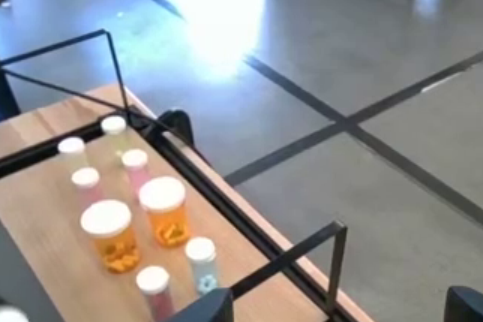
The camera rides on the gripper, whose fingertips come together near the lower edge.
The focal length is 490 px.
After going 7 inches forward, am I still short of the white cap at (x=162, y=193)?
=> Yes.
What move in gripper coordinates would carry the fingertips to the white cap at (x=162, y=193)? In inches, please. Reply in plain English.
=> Using the gripper's own axes, the move from the fingertips to the white cap at (x=162, y=193) is 5.8 inches left, 3.1 inches down and 14.6 inches forward.
